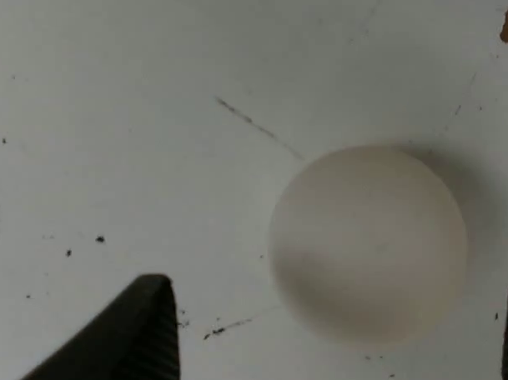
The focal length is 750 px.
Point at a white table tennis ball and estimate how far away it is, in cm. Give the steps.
Pixel: (366, 233)
Endpoints: (352, 148), (384, 344)
Span in pixels = √((384 - 352)² + (344 - 148)²) = 199 px
Actual span ≈ 4.8 cm
Distance from the camera = focal length · actual span / span in pixels = 750 · 4.8 / 199 = 18.1 cm
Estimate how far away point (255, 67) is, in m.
0.166
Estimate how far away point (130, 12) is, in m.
0.161
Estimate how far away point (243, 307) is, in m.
0.173
